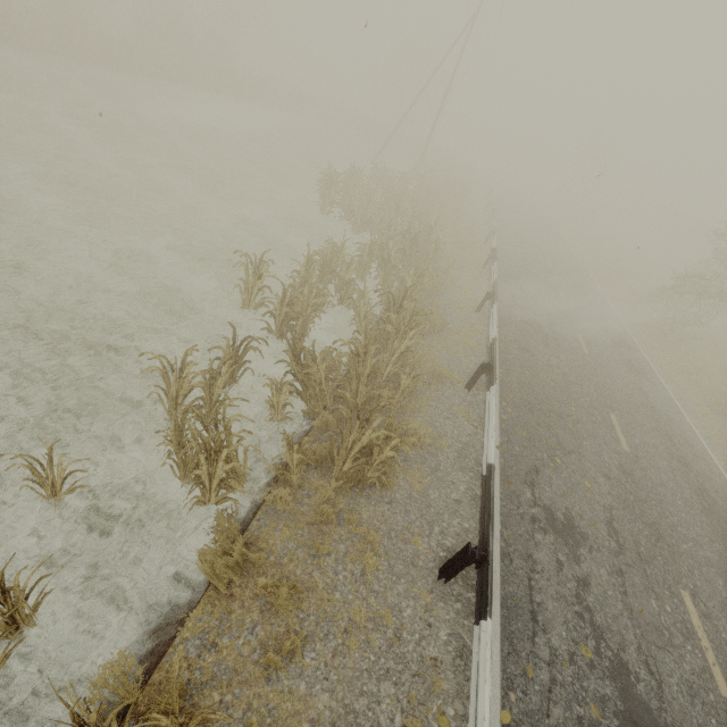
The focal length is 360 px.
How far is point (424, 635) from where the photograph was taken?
4.83 meters

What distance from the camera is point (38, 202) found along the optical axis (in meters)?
10.2

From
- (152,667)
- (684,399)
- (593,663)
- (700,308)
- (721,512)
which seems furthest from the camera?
(700,308)

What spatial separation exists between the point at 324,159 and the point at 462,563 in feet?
90.8

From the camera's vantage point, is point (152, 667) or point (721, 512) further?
point (721, 512)

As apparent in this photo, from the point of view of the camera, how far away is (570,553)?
6.37 m

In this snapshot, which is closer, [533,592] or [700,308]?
[533,592]

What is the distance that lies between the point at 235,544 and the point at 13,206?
11.2 m

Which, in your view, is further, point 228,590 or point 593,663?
point 593,663

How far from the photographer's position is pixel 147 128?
17859 mm

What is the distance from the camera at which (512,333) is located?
41.9ft

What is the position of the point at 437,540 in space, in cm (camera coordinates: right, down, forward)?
(122, 289, 595)

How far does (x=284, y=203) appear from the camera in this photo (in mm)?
16875

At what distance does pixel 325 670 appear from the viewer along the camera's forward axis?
4.21m

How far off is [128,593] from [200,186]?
1513 cm

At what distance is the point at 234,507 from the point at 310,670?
7.99ft

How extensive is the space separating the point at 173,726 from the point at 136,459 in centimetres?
396

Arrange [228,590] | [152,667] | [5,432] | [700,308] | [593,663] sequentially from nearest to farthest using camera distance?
[152,667]
[228,590]
[593,663]
[5,432]
[700,308]

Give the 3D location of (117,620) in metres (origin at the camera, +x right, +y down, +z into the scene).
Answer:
(-2.91, 3.05, 4.30)
